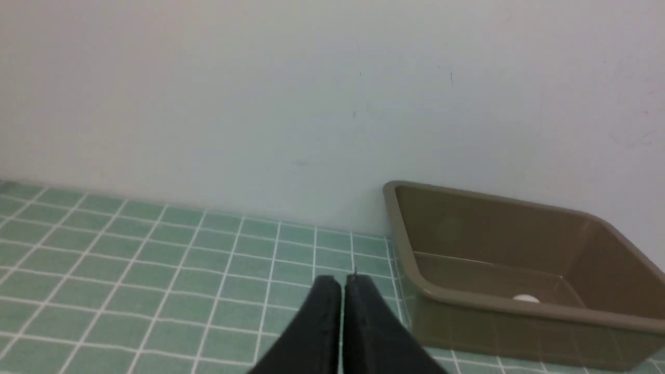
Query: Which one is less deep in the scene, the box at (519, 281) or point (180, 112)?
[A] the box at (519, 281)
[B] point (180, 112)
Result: B
